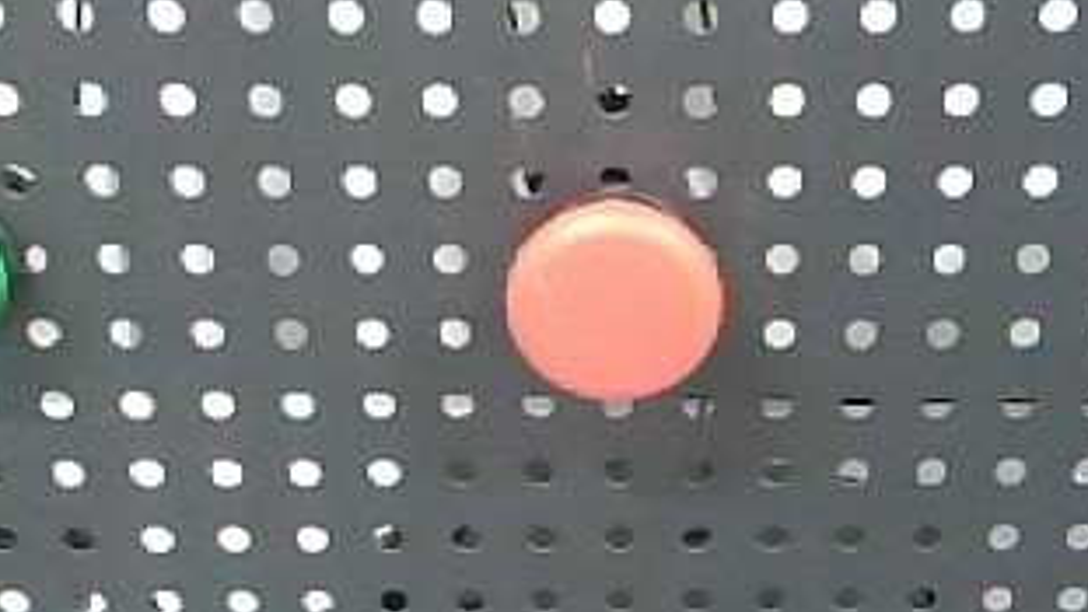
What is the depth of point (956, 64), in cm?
30.7
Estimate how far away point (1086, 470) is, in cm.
34.6
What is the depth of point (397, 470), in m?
0.35
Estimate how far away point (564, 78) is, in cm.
31.1
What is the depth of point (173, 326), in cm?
33.2
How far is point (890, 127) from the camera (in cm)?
31.4
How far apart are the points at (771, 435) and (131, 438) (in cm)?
12.8
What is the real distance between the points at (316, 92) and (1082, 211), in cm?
14.3
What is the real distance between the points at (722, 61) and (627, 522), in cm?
9.9
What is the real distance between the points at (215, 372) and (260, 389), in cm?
0.9
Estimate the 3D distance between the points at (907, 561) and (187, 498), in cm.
14.8
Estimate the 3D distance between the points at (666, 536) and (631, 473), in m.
0.02
